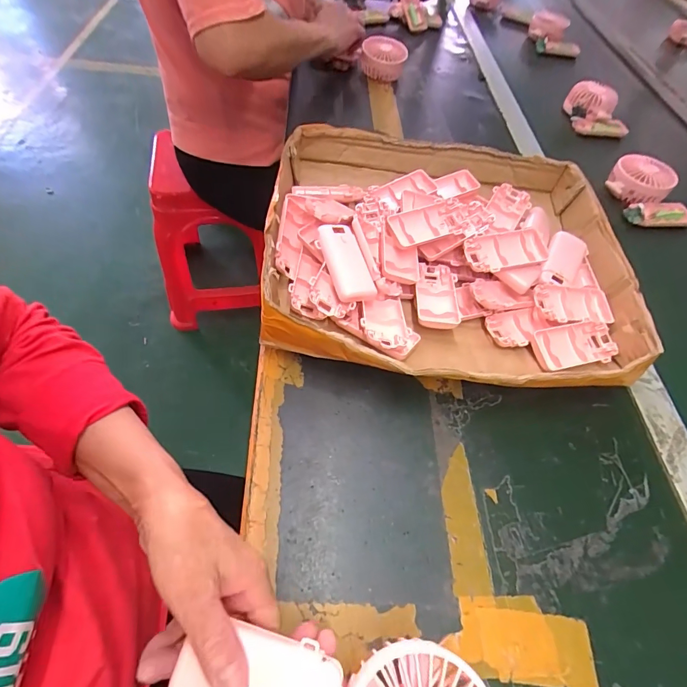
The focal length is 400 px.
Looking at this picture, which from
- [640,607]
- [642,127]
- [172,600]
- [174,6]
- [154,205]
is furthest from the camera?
[642,127]

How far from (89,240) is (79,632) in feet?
5.112

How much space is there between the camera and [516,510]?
0.356 m

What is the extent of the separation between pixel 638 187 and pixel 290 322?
577mm

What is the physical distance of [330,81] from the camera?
735 millimetres

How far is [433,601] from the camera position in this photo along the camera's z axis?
1.022ft

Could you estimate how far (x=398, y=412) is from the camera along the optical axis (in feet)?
1.307

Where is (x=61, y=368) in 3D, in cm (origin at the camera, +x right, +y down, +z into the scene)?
(-20.8, 1.9, 29.5)

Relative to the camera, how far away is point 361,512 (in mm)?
343

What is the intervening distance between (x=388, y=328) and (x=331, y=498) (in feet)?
0.571

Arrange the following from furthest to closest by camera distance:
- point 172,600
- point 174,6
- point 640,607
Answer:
point 174,6, point 640,607, point 172,600

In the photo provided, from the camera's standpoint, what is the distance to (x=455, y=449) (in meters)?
0.380

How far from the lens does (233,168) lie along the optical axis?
32.14 inches

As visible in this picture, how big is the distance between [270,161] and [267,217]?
1.391 ft

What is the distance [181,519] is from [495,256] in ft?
1.326

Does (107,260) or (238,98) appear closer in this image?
(238,98)

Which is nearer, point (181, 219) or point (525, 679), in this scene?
point (525, 679)

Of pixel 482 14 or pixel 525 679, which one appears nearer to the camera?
pixel 525 679

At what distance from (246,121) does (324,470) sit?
2.331 ft

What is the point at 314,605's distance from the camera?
0.303 metres

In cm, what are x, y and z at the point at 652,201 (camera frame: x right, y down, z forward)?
(45.9, -21.0, 59.4)

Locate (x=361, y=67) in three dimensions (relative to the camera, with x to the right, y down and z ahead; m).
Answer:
(0.033, -0.507, 0.734)

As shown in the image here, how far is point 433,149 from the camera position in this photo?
555 mm
